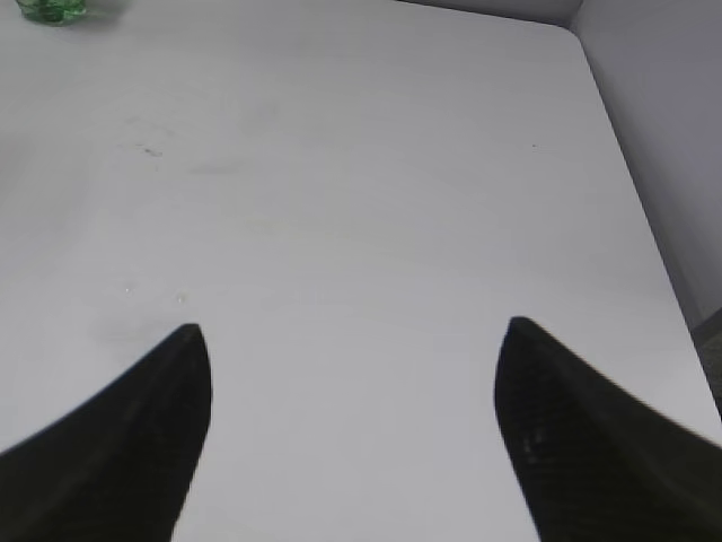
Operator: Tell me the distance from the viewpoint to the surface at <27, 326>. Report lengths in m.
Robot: 0.327 m.
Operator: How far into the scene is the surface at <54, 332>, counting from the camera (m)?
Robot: 0.326 m.
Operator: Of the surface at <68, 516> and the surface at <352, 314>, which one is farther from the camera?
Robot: The surface at <352, 314>.
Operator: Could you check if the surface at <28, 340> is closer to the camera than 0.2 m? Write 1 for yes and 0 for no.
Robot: 0
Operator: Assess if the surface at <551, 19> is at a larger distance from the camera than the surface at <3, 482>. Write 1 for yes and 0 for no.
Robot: 1
